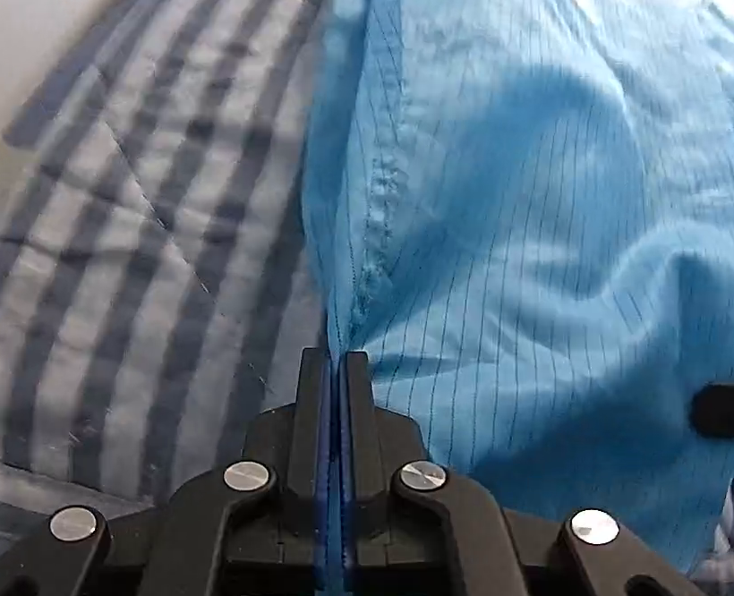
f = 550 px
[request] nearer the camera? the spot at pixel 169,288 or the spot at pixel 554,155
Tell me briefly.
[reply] I'd say the spot at pixel 169,288.
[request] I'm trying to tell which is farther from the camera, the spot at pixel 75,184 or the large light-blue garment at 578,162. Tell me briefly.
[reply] It would be the large light-blue garment at 578,162.
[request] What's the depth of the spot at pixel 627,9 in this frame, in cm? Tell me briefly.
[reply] Roughly 29.6 cm.
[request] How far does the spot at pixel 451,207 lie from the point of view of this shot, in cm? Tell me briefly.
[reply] Estimated at 19.5 cm.
